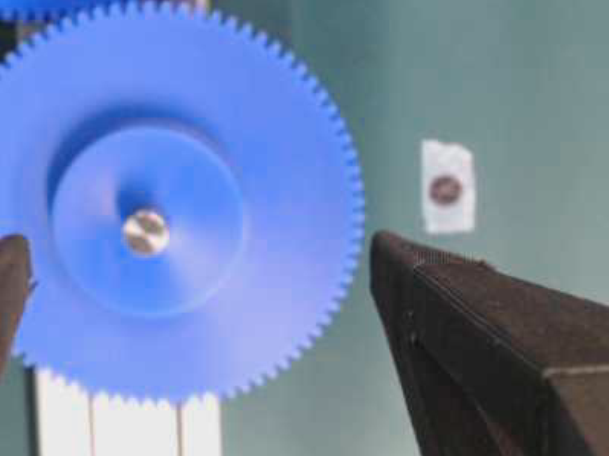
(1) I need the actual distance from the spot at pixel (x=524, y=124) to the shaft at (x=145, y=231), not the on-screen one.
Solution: I get 6 in.
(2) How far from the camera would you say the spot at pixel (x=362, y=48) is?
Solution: Close to 13 in.
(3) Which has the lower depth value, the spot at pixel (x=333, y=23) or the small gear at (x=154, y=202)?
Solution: The small gear at (x=154, y=202), I think.
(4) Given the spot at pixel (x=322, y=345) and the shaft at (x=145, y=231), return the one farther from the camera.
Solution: Looks like the spot at pixel (x=322, y=345).
